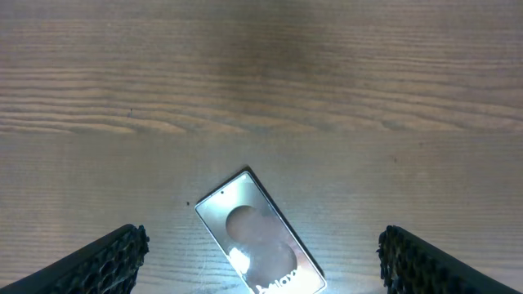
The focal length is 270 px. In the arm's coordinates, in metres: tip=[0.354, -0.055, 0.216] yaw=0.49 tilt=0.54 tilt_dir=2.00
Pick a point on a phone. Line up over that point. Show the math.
Phone: pixel (276, 269)
Where the gripper would land: (256, 192)
Gap right in the picture ≈ 0.024 m
Gap up in the picture ≈ -0.087 m
Picture right, in the arm's axes = (cos(yaw), sin(yaw)) = (cos(0.49), sin(0.49)) = (0.882, 0.471)
Picture up, in the arm's axes = (-sin(yaw), cos(yaw)) = (-0.471, 0.882)
Move = gap right · picture right + gap up · picture up = 0.024 · (0.882, 0.471) + (-0.087) · (-0.471, 0.882) = (0.062, -0.065) m
New position = tip + move = (0.354, -0.055) + (0.062, -0.065) = (0.416, -0.120) m
Distance to move = √(0.062² + (-0.065)²) = 0.090 m
Lined up before moving (within 0.02 m)? 0.090 ≥ 0.02, so no
